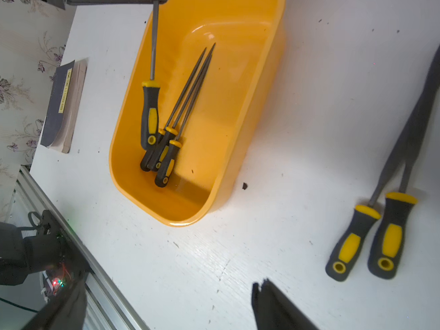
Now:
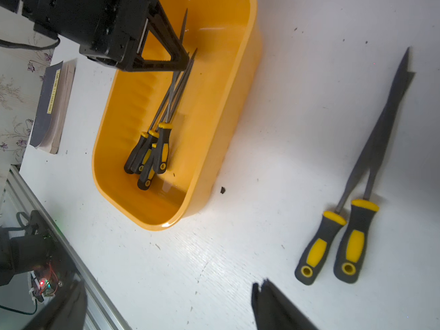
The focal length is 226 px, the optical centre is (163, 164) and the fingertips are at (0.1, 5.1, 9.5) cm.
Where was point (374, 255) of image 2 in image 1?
[413, 249]
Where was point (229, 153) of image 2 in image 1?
[251, 149]
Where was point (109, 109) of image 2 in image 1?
[126, 105]
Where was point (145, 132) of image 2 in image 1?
[162, 128]
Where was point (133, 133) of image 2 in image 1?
[149, 130]
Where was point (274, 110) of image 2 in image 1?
[299, 104]
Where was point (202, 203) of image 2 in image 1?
[224, 199]
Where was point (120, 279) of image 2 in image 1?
[137, 278]
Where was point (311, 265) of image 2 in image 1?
[343, 261]
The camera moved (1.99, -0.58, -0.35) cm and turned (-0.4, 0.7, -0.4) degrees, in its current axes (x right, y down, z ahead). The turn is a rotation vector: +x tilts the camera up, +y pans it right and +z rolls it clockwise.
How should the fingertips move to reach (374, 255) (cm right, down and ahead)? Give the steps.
In image 1: (413, 249)
Lens distortion: small
Corrected for the turn = (413, 249) rotated by (0.4, -0.7, 0.4) degrees = (406, 248)
Parallax in x = 406 - 374 = 32 px
Pixels from centre = 406 - 163 = 243 px
Depth = (focal length * move right - pixels from centre * move ahead) / parallax = (226 * 1.99 - 243 * (-0.35)) / 32 = (449.74 - (-85.05)) / 32 = 534.79 / 32 = 16.7 cm
Right of the camera ≈ 15.7 cm
Down from the camera ≈ 6.3 cm
Offset = (right, down, depth) - fingertips = (15.7, 6.3, 16.7) - (0.1, 5.1, 9.5) = (15.6, 1.2, 7.2) cm
Would closing now pinch that exact spot? no
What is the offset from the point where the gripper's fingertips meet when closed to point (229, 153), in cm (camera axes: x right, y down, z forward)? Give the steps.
In image 1: (251, 149)
Lens distortion: small
Corrected for the turn = (251, 149) rotated by (0.4, -0.7, 0.4) degrees = (248, 148)
Parallax in x = 248 - 229 = 19 px
Pixels from centre = 248 - 163 = 85 px
Depth = (focal length * move right - pixels from centre * move ahead) / parallax = (226 * 1.99 - 85 * (-0.35)) / 19 = (449.74 - (-29.75)) / 19 = 479.49 / 19 = 25.2 cm
Right of the camera = (x - centre x) * depth / focal length = (229 - 163) * 25.2 / 226 = 7.4 cm
Down from the camera = (y - centre y) * depth / focal length = (153 - 164) * 25.2 / 226 = -1.2 cm
Offset = (right, down, depth) - fingertips = (7.4, -1.2, 25.2) - (0.1, 5.1, 9.5) = (7.3, -6.3, 15.7) cm
Would closing now pinch that exact spot? no
